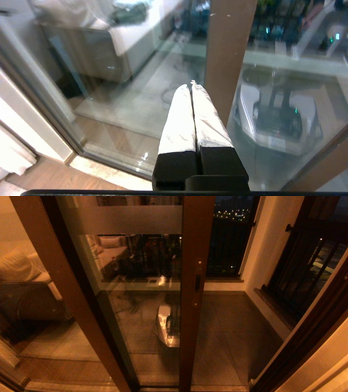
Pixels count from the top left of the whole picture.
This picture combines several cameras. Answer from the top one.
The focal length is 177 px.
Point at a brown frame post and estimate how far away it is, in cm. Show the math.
Location: (226, 54)
Edge pixels: (206, 56), (242, 63)
Size in the image = sqrt((242 - 206)^2 + (63 - 56)^2) = 37 px
Real size: about 7.4 cm
Distance = focal length * real size / size in the image = 177 * 7.4 / 37 = 35.4 cm
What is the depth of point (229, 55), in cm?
35.6
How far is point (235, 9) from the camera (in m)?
0.293
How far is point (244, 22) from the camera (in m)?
0.305
